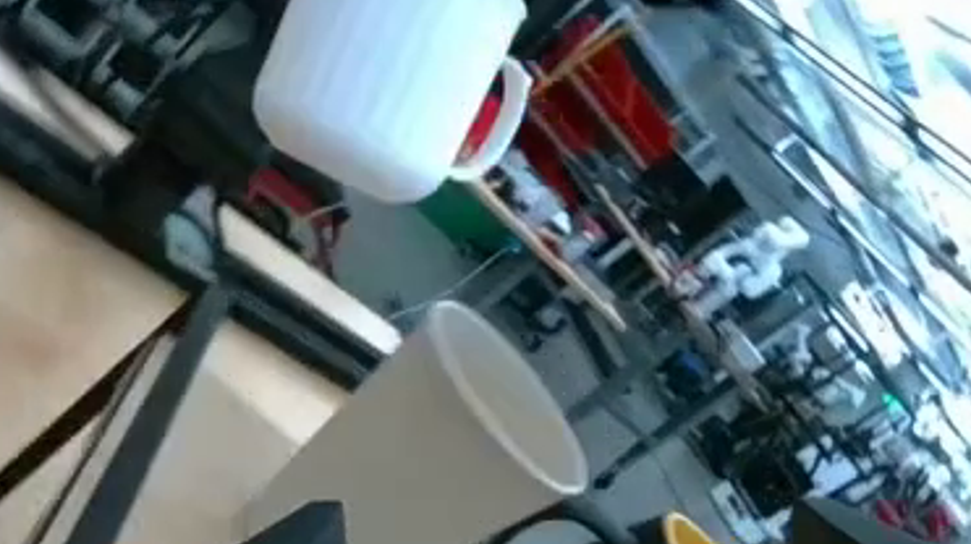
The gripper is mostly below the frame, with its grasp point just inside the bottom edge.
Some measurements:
(1) Side of the handle @ column 598, row 524 with respect to the end effector: left or right?
Solution: Right.
(2) How far does the arm still need to advance before the fingertips are even with the handle @ column 598, row 524?
Solution: 198 millimeters.
(3) What is the current distance between the fingertips and the cup @ column 446, row 453?
Solution: 160 millimeters.
